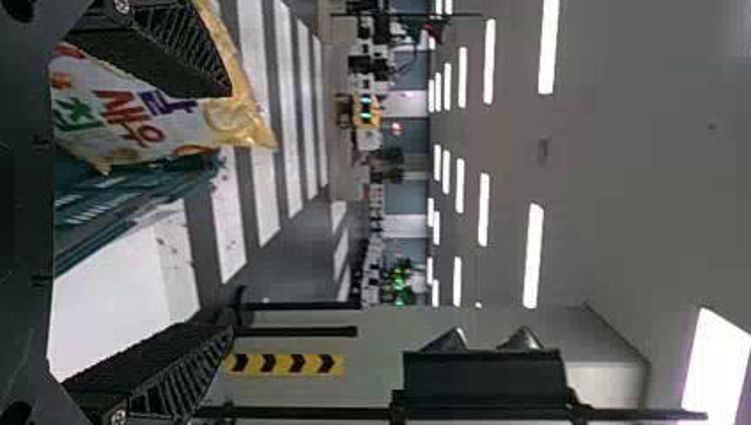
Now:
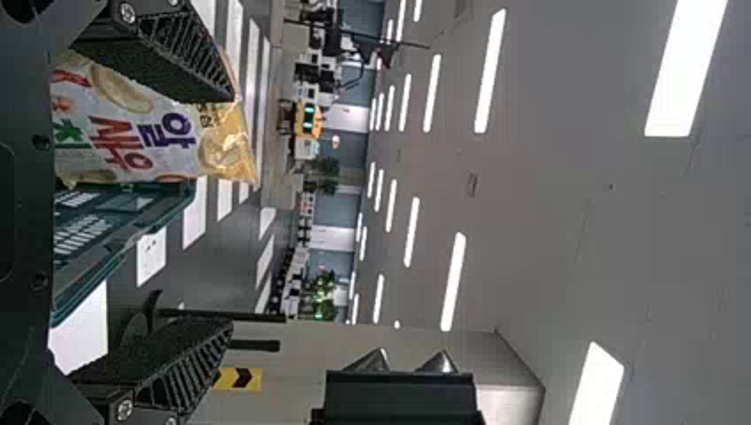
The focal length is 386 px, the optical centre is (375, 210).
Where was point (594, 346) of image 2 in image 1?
[706, 312]
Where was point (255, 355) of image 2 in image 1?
[335, 341]
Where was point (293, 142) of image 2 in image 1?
[354, 135]
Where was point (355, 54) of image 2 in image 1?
[405, 37]
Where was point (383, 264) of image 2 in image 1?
[458, 246]
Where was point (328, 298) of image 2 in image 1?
[407, 285]
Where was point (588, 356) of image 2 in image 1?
[700, 324]
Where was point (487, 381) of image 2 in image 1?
[581, 357]
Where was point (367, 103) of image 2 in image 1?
[424, 86]
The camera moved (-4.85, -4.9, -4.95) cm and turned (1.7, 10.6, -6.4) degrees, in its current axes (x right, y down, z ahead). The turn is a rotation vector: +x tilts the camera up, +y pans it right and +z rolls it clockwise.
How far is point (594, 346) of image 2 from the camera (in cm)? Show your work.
In image 1: (706, 312)
Lens distortion: small
Corrected for the turn = (706, 312) rotated by (-1.7, -10.6, 6.4) degrees = (588, 340)
Disparity in x = 588 - 594 = -6 px, too small to triangulate
Estimated depth ≈ 219.1 cm
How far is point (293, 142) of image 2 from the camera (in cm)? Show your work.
In image 1: (354, 135)
Lens distortion: small
Corrected for the turn = (354, 135) rotated by (-1.7, -10.6, 6.4) degrees = (289, 139)
Disparity in x = 289 - 293 = -4 px, too small to triangulate
Estimated depth ≈ 872.4 cm
